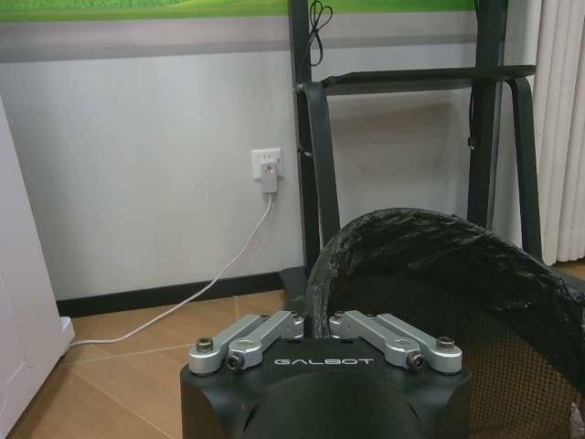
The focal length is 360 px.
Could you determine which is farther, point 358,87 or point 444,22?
point 444,22

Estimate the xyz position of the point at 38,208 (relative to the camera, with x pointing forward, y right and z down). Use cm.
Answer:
(93.7, -67.0, -4.6)

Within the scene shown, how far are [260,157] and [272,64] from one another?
0.248 m

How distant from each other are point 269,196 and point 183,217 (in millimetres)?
250

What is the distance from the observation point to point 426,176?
43.95 inches

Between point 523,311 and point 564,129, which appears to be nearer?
point 523,311

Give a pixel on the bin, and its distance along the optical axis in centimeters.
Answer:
(430,266), 29.1 centimeters

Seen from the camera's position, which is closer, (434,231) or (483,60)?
(434,231)

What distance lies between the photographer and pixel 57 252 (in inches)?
38.44

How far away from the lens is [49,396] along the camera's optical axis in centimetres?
72.7

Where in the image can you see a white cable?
(227, 265)

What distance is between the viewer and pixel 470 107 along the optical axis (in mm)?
1001

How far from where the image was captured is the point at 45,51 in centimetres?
85.4

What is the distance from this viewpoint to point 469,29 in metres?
1.027

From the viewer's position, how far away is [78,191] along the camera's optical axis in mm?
946

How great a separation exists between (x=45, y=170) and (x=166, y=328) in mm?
514

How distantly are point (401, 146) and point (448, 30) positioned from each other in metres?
0.345

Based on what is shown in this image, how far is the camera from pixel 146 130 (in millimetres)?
939

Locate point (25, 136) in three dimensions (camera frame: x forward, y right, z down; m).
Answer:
(0.892, -0.672, -0.222)
